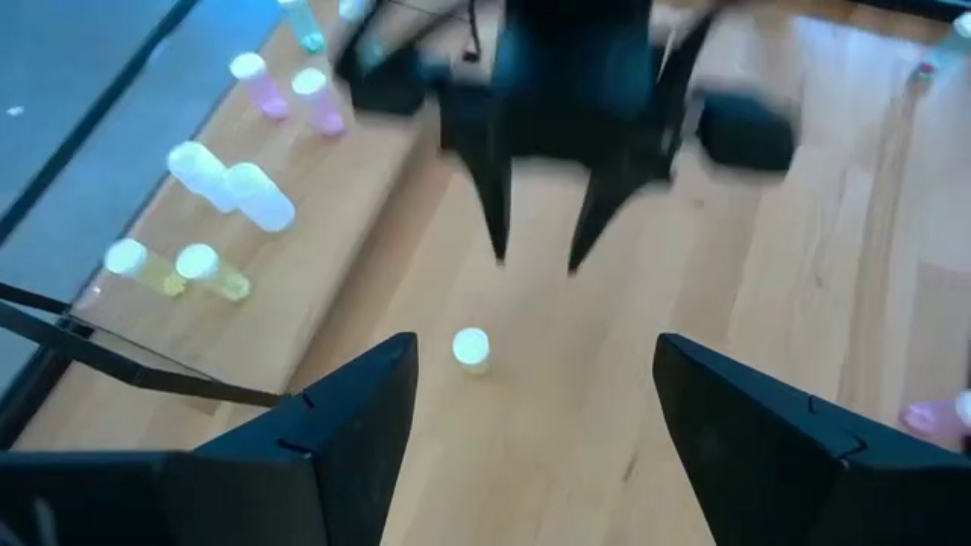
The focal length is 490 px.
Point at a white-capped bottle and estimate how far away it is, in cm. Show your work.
Pixel: (264, 203)
Edge pixels: (231, 167), (286, 228)
Size in pixels = √((286 − 231)² + (228 − 167)²) = 82 px
Actual size ≈ 6.5 cm
Depth = focal length × actual size ÷ size in pixels = 490 × 6.5 ÷ 82 = 38.8 cm
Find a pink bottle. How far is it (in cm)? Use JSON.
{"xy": [248, 67], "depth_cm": 41.1}
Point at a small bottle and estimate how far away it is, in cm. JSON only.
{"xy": [201, 266], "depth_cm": 34.8}
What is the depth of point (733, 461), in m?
0.077
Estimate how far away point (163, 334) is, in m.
0.393
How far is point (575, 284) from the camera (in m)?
0.440
